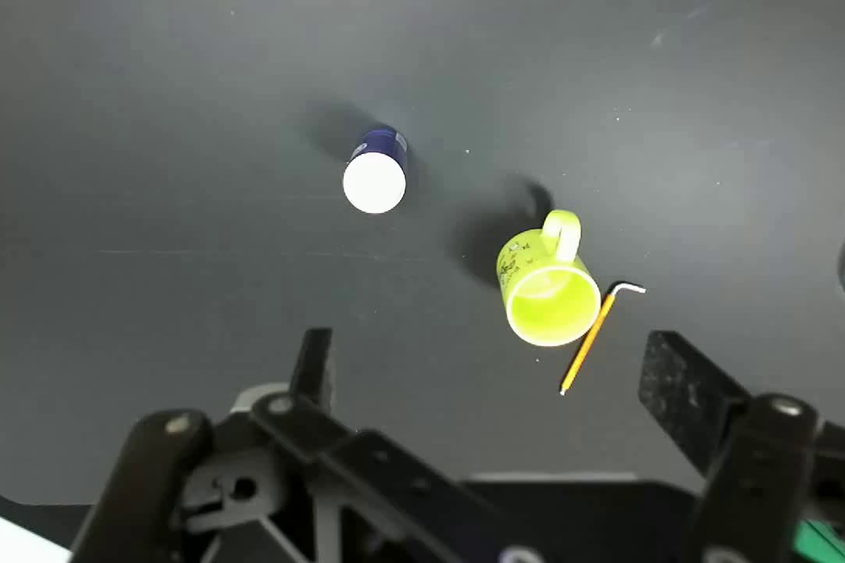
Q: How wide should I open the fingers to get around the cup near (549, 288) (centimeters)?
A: 7.9 centimeters or so.
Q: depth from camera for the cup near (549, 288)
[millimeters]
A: Roughly 608 millimeters from the viewpoint.
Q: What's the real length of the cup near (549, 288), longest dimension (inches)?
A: Looks like 4.7 inches.
